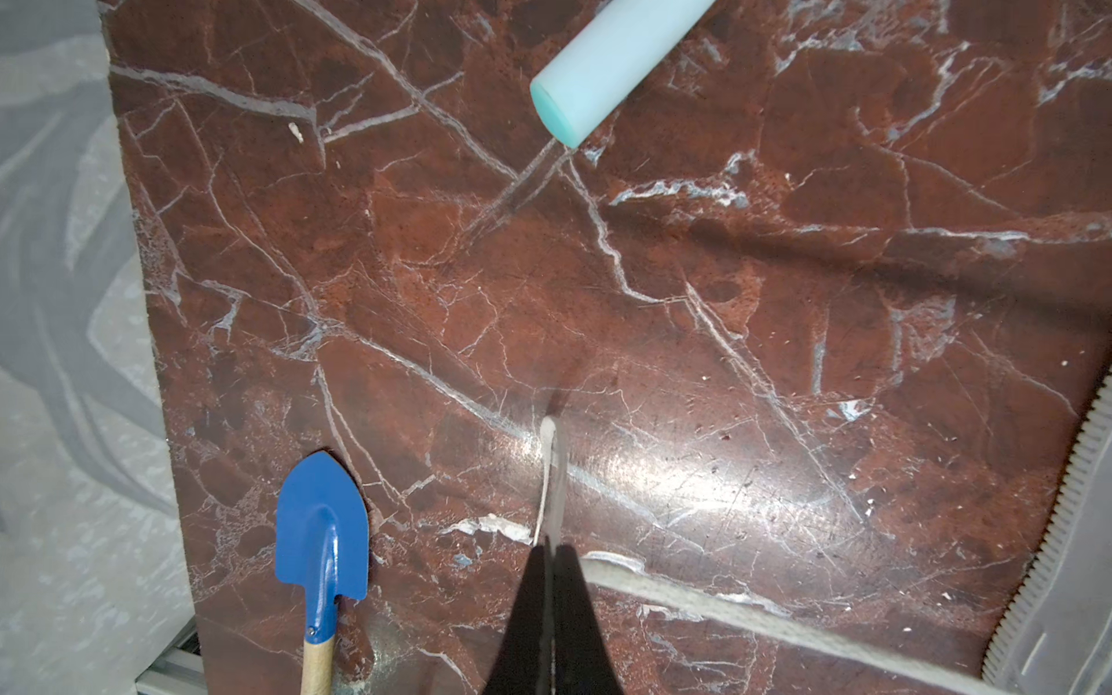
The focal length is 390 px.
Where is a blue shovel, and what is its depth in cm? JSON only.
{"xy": [322, 529], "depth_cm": 23.9}
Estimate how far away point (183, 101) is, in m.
0.185
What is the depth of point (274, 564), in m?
0.262
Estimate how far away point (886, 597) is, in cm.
20.0
